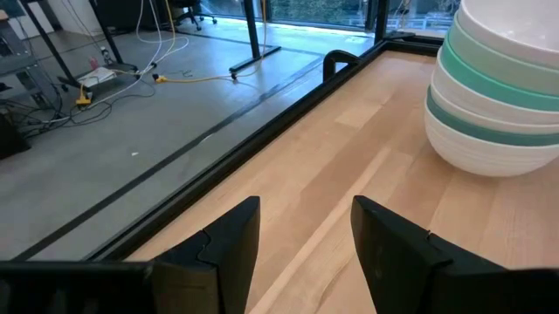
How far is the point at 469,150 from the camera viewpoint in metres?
0.308

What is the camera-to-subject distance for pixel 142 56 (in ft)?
12.015

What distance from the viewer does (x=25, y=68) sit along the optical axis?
7.279 ft

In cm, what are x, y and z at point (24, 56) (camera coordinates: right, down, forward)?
(-200.0, -80.4, 217.5)

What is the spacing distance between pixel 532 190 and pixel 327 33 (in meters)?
3.813

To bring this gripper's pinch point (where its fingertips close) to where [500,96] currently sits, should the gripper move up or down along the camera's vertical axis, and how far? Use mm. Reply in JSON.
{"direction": "up", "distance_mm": 77}

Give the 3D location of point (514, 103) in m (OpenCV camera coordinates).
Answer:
(0.210, -0.051, 0.252)

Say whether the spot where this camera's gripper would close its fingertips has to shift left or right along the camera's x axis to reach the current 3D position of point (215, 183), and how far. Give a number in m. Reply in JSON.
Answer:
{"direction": "left", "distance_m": 0.097}

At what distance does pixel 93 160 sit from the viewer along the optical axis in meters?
2.048

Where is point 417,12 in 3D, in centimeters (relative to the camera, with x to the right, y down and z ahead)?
(141.6, -154.3, 293.4)

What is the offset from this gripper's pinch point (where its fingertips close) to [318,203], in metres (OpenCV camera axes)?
(0.032, 0.033, 0.221)

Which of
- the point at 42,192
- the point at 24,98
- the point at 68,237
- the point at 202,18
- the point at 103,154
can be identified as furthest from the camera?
the point at 202,18

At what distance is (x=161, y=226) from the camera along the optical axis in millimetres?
324

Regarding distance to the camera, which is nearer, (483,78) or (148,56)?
(483,78)

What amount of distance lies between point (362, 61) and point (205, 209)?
18.36 inches

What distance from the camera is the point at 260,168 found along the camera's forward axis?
0.388 meters

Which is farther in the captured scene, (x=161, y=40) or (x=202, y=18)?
(x=202, y=18)

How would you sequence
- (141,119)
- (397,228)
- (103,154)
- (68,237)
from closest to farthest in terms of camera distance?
(397,228) < (68,237) < (103,154) < (141,119)

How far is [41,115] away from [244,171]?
10.484 feet

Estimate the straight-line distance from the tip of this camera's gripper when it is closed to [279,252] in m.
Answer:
0.193

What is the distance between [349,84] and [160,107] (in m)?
2.392

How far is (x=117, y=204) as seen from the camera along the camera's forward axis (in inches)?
65.72

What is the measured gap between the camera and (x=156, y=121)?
7.824 feet

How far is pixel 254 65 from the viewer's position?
3.113m

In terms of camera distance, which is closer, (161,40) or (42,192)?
(42,192)

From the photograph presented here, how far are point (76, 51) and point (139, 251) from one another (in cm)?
466.3

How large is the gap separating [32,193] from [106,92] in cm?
149.2
